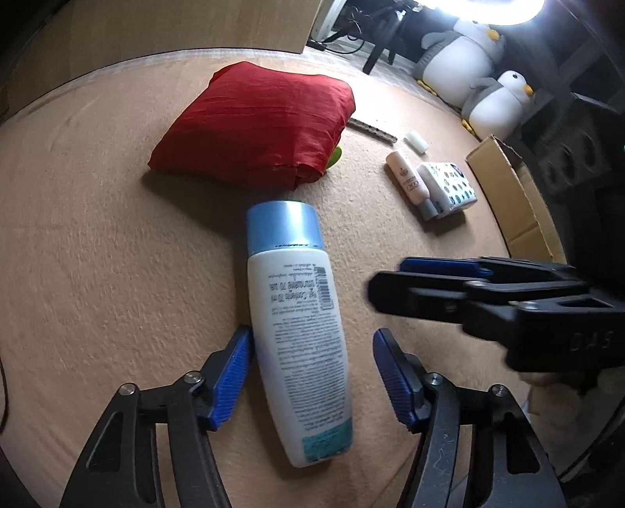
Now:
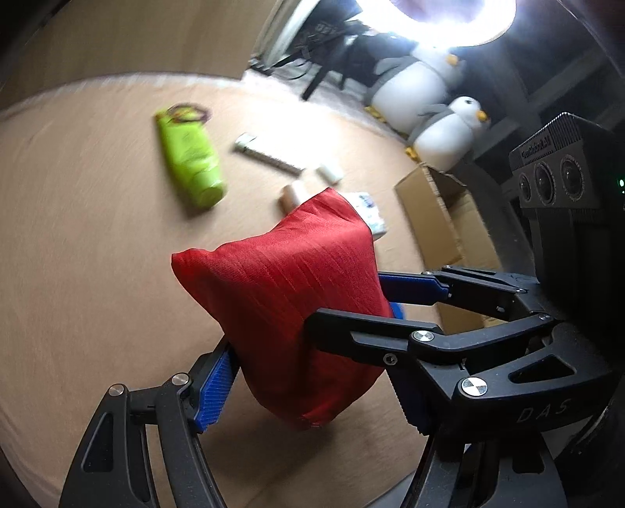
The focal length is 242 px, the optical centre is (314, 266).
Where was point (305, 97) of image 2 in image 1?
[366, 70]
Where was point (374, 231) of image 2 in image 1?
[468, 199]
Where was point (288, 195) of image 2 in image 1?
[396, 162]
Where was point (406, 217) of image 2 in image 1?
[480, 187]
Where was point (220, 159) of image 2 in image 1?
hidden
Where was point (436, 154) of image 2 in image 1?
[492, 126]
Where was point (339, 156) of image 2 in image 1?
[416, 127]
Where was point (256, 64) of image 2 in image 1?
[309, 39]
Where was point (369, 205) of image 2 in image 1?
[461, 174]
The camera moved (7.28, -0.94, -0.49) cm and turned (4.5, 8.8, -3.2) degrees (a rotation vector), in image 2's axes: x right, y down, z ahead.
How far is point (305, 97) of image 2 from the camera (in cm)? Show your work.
Same point in image 1: (366, 70)
Lens distortion: too large to triangulate
Estimated depth ≈ 34.0 cm
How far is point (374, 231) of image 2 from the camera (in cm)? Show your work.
Same point in image 1: (468, 199)
Lens distortion: too large to triangulate
Estimated depth ≈ 23.7 cm
